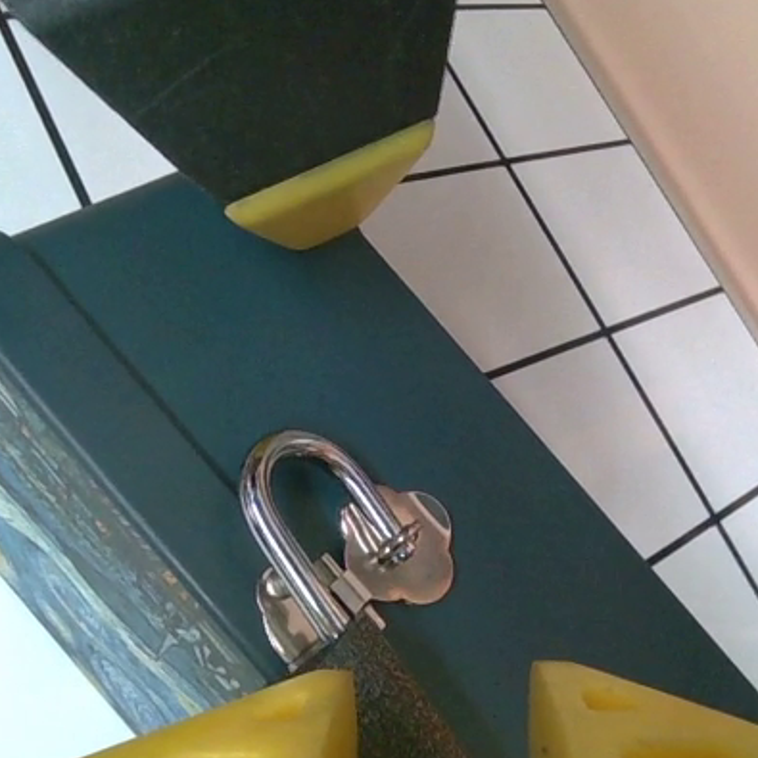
Which way is the padlock @ (405,726) from the hand, and how far along each of the hand's axes? (in inches)
Answer: 0.2 inches left, 0.5 inches down, 0.3 inches forward
How far does the camera sit from the small metal hasp @ (405,557)? (in inches)
Answer: approx. 5.0 inches
How far apart sideways are the gripper tips and the small metal hasp @ (405,557), and in what direction? (in inches)
Answer: 0.2 inches left
